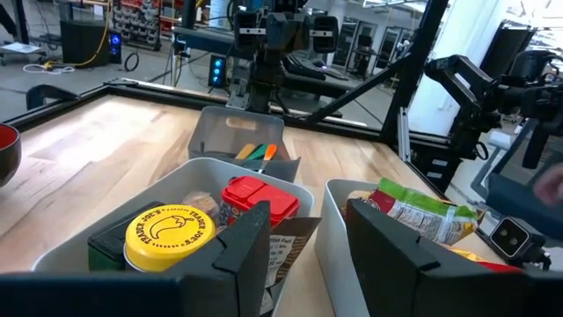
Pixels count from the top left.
- Say the depth of the point at <435, 201>. Tell me briefly.
- 26 centimetres, roughly.
- Measure the straight-line distance from the point at <435, 201> to the point at <40, 42>. Tell me briefly.
- Looks like 500 centimetres.
- Could you tell me how far apart the point at <427, 137> and the point at <512, 200> really are? Tell me briefly.
- Roughly 97 centimetres in a straight line.
